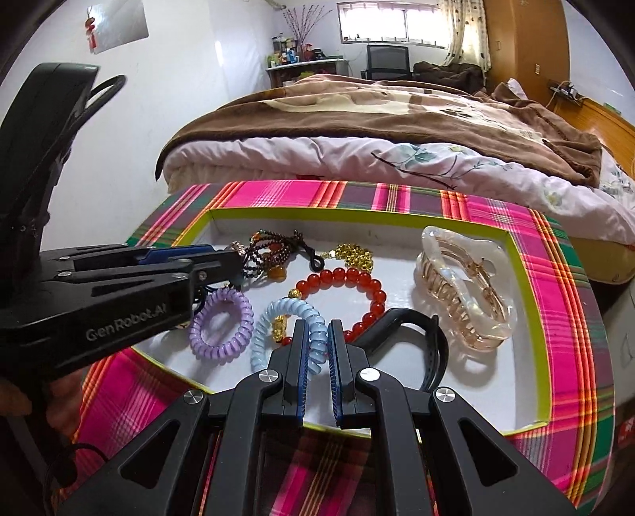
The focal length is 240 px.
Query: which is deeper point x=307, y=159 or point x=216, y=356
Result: point x=307, y=159
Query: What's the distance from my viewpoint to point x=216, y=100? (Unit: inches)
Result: 56.2
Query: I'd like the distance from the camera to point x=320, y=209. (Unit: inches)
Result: 7.6
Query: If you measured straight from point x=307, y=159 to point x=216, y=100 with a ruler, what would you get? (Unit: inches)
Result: 60.7
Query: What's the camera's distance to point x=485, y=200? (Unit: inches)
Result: 9.2
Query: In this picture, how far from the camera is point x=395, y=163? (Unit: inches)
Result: 18.1
